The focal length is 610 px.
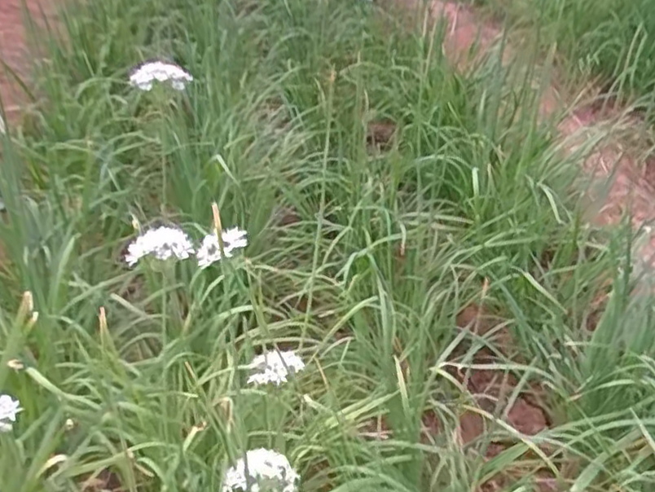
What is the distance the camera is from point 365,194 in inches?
31.19

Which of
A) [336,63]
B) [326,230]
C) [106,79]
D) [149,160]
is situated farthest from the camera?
[336,63]

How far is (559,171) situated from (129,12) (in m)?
0.910

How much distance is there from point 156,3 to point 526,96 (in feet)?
2.582

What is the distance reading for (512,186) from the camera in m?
0.864

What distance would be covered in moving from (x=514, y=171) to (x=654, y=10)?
3.119 feet

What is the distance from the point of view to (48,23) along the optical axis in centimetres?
137.9

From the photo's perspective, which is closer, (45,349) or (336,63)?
(45,349)

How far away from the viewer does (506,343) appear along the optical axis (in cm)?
79.3

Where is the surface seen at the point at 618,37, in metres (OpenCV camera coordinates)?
(0.718, -0.513, 1.512)

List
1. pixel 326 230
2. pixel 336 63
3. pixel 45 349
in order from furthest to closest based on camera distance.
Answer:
pixel 336 63 → pixel 326 230 → pixel 45 349

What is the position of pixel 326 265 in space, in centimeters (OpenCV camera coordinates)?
(-0.1, 2.3, 72.0)

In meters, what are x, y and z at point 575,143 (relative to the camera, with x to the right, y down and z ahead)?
(0.387, -0.160, 0.956)

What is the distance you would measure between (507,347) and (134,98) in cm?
64.9

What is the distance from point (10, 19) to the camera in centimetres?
134.9

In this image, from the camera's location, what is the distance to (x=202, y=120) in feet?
3.132

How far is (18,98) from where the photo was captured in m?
1.015

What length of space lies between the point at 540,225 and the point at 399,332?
224mm

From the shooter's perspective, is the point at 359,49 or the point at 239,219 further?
the point at 359,49

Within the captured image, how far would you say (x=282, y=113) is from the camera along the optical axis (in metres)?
0.914

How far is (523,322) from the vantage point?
76.4cm

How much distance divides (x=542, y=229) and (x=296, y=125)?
38.6cm

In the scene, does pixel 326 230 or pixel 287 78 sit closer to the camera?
pixel 326 230
